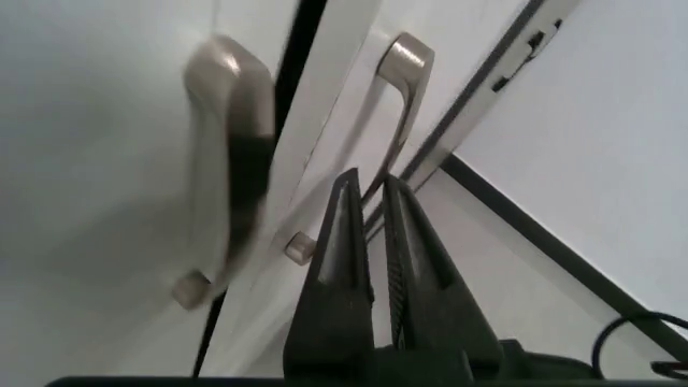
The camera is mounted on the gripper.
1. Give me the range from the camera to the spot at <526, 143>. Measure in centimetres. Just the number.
85.8
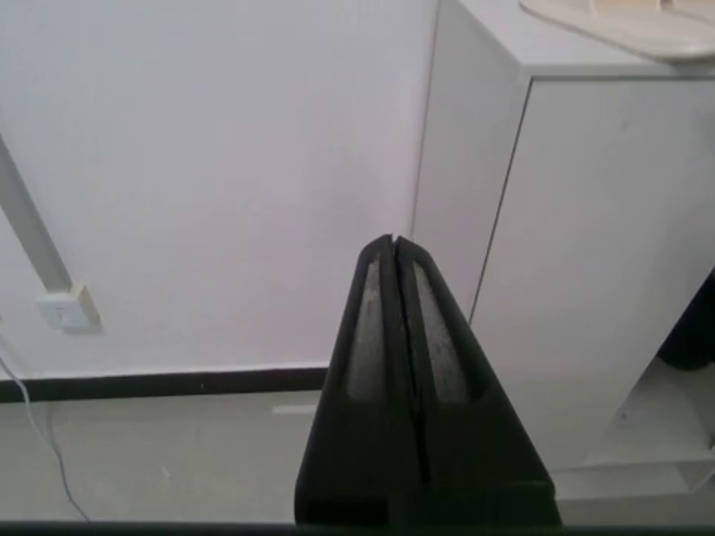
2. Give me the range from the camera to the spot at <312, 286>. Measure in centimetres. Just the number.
89.8
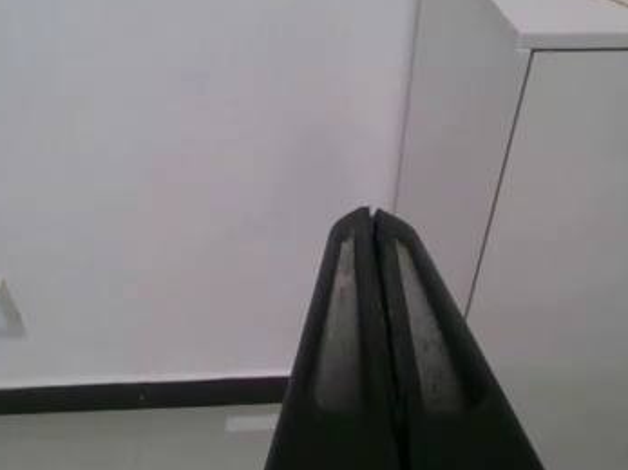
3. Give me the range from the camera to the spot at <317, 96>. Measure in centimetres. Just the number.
73.5
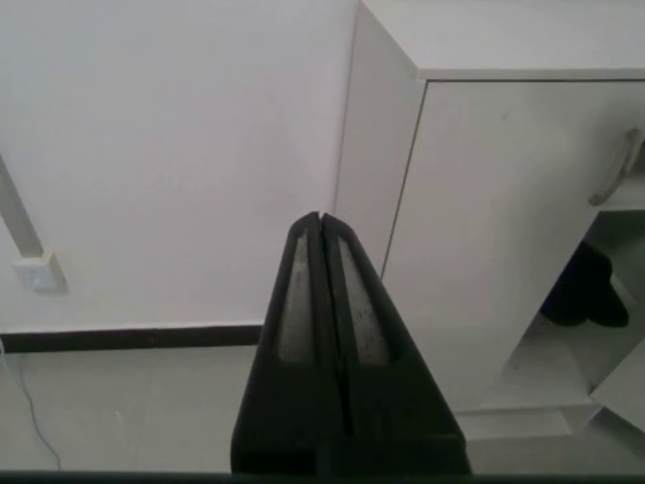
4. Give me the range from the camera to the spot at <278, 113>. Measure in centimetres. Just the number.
75.2
